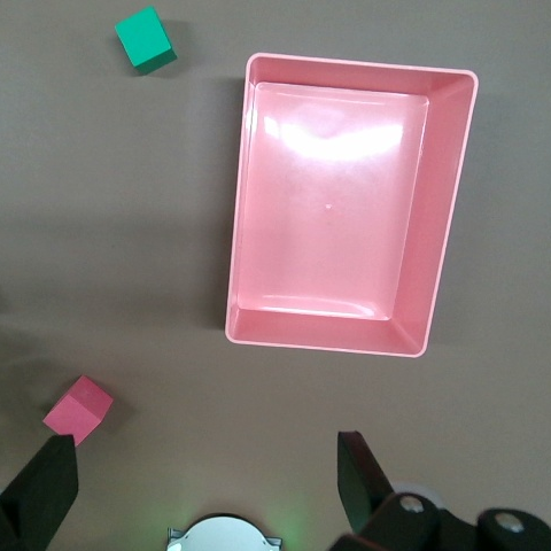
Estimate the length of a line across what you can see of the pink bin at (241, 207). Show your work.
True size ≈ 32.5 cm
Edges: (338, 350), (363, 63)
Size in the image = sqrt((363 - 338)^2 + (350 - 63)^2) = 288 px
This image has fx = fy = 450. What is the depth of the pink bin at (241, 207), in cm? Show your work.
Distance = focal length * true size / size in the image = 450 * 32.5 / 288 = 50.8 cm
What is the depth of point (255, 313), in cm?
61.4
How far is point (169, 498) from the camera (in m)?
0.710
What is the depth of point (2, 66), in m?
0.553
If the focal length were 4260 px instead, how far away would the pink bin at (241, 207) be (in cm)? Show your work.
Distance = focal length * true size / size in the image = 4260 * 32.5 / 288 = 480.7 cm
